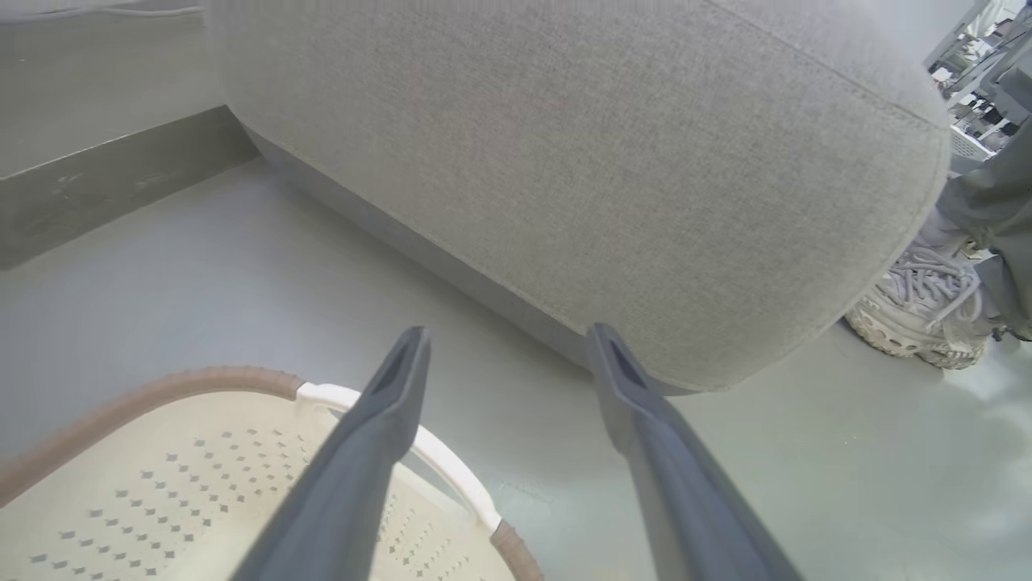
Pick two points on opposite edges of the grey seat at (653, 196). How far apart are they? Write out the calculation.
Physical span ≈ 47.0 cm
Endpoints: (314, 196), (937, 196)
Span in pixels = 937 - 314 = 623 px
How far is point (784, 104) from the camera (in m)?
0.20
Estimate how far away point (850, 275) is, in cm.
22.9
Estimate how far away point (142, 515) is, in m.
0.19
